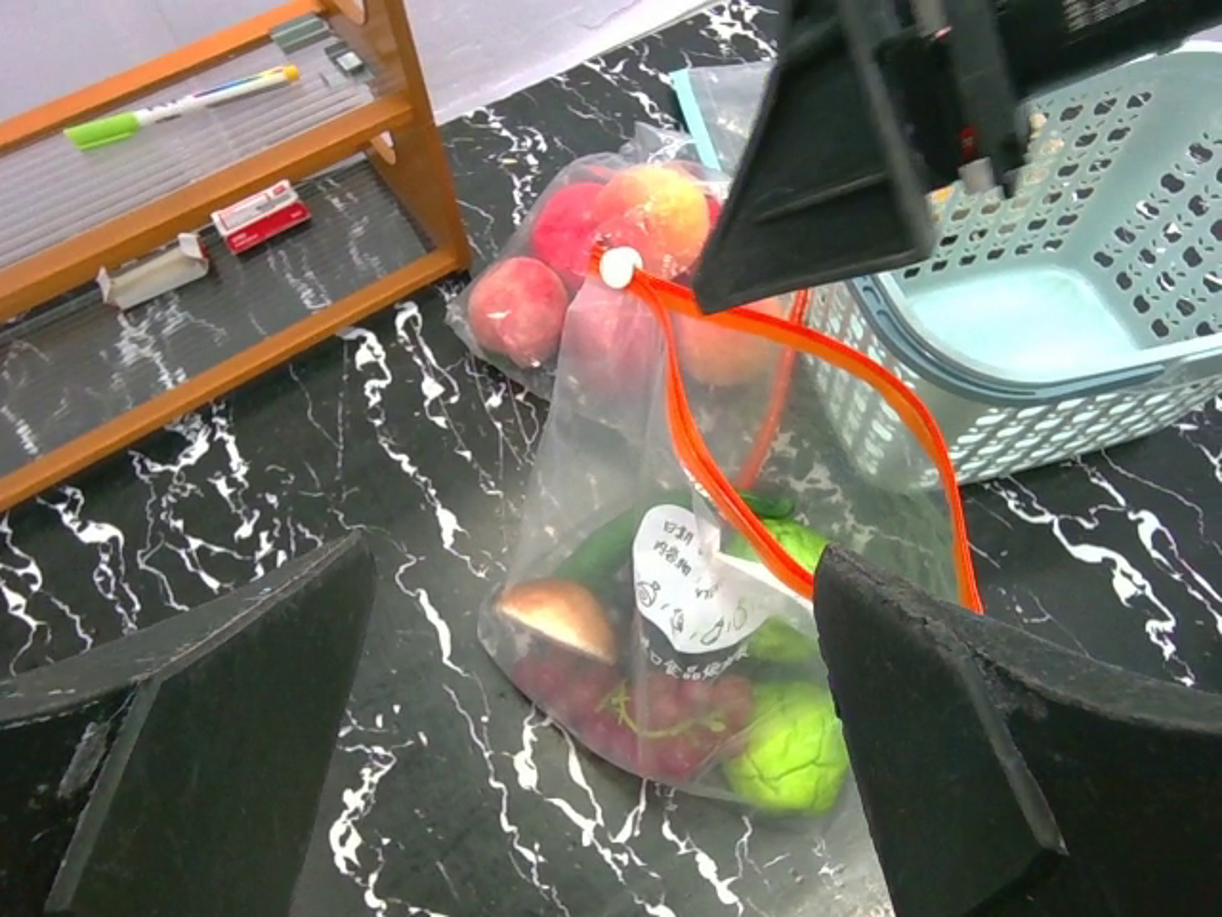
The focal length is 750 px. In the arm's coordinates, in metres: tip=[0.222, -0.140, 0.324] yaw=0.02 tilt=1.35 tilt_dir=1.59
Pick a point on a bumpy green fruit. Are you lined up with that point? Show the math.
Bumpy green fruit: at (791, 768)
Spot straight below the gripper: (601, 745)
Offset right in the picture ≈ 0.093 m
Offset up in the picture ≈ -0.015 m
Picture right, in the arm's axes = (cos(yaw), sin(yaw)) = (cos(0.02), sin(0.02)) = (1.000, 0.020)
Picture up, in the arm's axes = (-sin(yaw), cos(yaw)) = (-0.020, 1.000)
Move = offset right × picture right + offset up × picture up = 0.093 × (1.000, 0.020) + (-0.015) × (-0.020, 1.000) = (0.093, -0.013) m
New position = tip + move = (0.222, -0.140) + (0.093, -0.013) = (0.315, -0.153) m
Distance to move = √(0.093² + (-0.013)²) = 0.094 m
Lined up (within 0.02 m)? 0.094 ≥ 0.02, so no
